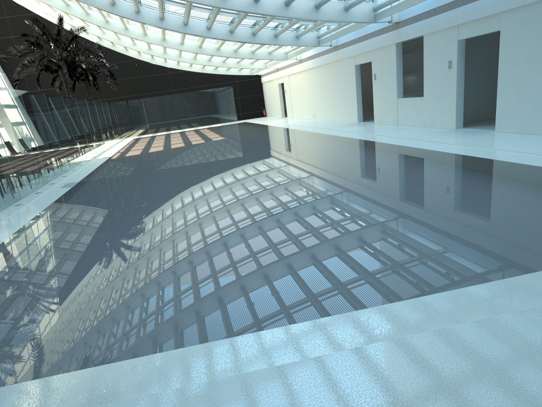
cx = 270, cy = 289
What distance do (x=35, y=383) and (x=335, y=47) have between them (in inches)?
847

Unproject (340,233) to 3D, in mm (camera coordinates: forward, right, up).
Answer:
(5473, 826, 658)

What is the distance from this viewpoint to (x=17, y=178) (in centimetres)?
1158

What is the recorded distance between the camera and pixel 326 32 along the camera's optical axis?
1900cm

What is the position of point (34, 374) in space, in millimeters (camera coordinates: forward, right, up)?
(3308, -1698, -612)

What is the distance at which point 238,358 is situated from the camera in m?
3.11

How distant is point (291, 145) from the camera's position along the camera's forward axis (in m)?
15.4

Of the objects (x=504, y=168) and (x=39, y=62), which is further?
(x=39, y=62)

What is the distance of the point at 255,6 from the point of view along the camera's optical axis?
45.9 ft

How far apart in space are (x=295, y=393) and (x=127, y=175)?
41.1 ft

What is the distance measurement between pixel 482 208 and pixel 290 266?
2729 millimetres

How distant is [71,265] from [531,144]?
8796 mm

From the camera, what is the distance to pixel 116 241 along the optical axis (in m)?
6.54

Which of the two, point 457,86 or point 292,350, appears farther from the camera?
point 457,86

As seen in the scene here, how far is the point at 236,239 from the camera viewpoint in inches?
230

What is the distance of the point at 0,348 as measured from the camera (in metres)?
3.79

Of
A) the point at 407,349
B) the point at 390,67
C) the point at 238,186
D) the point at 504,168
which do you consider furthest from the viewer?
the point at 390,67

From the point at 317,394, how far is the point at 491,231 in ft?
10.8

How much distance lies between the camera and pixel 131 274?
16.8 ft

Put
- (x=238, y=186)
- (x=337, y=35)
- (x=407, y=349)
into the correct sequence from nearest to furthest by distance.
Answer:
(x=407, y=349) < (x=238, y=186) < (x=337, y=35)

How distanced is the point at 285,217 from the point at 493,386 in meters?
4.49

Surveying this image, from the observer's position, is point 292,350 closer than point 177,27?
Yes

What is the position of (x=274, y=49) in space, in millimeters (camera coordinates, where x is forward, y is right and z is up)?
(24046, 207, 12515)
